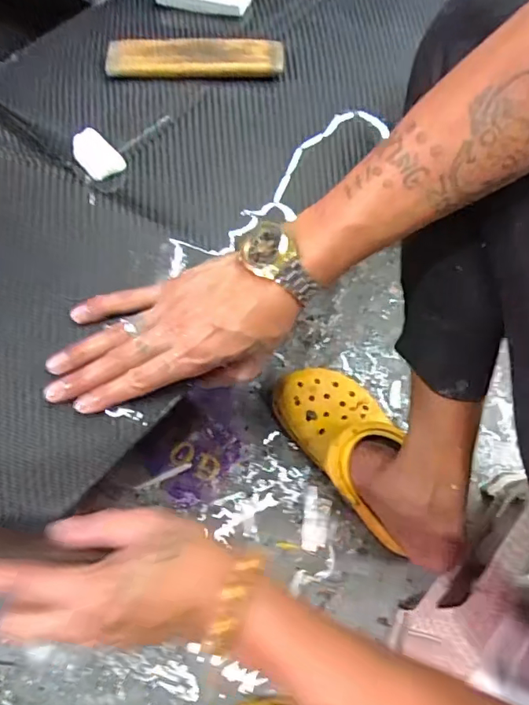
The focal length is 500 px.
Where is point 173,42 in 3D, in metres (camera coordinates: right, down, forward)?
(-0.079, -0.268, 0.438)

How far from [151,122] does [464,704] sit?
44.9 cm

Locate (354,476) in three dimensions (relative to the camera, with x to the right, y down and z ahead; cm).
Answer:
(9.9, 13.6, 55.3)

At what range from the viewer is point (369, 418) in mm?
608

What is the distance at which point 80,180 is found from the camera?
389 millimetres

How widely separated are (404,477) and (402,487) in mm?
10

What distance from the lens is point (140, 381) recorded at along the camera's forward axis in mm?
335

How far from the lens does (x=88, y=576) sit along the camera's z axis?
28.1cm

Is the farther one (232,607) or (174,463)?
(174,463)

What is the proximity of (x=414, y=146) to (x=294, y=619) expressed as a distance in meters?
0.277

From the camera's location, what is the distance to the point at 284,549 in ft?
1.930

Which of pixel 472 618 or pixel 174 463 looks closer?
pixel 472 618

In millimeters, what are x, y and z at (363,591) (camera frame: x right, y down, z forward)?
(113, 273, 576)

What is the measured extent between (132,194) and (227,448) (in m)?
0.343

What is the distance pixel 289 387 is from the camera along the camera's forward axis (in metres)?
0.615

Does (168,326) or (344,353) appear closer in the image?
(168,326)

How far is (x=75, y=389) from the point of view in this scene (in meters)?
0.338

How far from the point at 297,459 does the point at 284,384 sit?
0.098m

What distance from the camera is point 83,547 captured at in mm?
318

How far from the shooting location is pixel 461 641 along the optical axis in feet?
1.451

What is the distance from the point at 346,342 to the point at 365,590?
31.1 centimetres

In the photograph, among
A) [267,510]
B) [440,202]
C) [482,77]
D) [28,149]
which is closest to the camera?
[482,77]

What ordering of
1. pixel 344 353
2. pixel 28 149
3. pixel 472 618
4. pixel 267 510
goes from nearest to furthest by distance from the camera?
pixel 28 149, pixel 472 618, pixel 267 510, pixel 344 353
